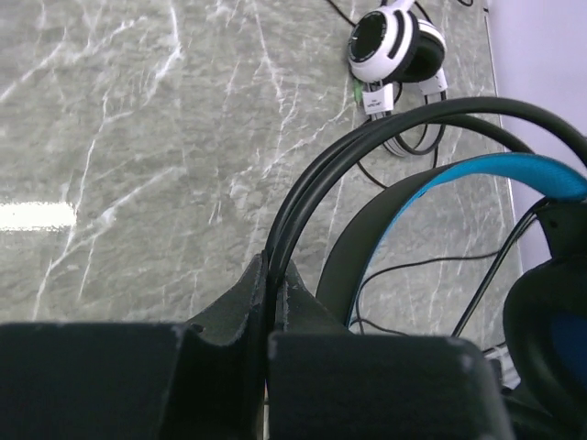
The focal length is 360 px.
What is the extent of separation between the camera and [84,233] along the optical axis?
0.333 metres

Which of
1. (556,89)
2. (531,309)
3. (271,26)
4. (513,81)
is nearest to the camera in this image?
(531,309)

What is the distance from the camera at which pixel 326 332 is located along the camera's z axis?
0.074 meters

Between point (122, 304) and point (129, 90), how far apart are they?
21.6cm

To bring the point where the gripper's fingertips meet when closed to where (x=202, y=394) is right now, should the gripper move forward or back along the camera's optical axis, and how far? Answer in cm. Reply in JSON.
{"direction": "back", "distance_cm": 10.3}

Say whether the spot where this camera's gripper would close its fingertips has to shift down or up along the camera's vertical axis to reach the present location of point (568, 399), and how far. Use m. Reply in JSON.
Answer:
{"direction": "down", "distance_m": 0.074}

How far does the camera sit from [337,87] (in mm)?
508

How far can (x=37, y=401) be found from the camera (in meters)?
0.030

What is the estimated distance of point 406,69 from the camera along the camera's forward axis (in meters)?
0.512

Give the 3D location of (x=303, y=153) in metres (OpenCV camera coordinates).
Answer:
(0.014, -0.089, 0.467)

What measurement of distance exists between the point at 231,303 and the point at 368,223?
0.225 ft

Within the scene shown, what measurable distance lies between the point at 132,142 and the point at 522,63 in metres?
0.787

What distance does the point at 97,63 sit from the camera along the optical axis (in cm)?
35.2

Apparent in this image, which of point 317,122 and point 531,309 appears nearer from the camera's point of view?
point 531,309

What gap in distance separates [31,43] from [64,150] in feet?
0.332

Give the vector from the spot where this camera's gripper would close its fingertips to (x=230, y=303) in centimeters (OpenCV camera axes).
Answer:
(-1.0, 0.4, -5.6)

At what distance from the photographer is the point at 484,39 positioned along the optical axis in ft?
2.365

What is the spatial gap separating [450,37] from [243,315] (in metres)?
0.749

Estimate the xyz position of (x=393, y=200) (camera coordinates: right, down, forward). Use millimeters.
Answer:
(39, -8, 138)

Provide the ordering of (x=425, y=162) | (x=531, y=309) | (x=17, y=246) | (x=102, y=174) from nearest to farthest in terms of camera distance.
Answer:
(x=531, y=309) → (x=17, y=246) → (x=102, y=174) → (x=425, y=162)

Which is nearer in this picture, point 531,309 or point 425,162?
point 531,309

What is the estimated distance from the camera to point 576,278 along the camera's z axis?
16.7 centimetres

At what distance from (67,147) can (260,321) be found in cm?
33.3

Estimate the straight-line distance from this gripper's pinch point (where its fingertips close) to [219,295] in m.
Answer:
0.262

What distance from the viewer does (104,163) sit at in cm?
34.6

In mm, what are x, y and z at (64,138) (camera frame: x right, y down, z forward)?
(-212, -78, 331)
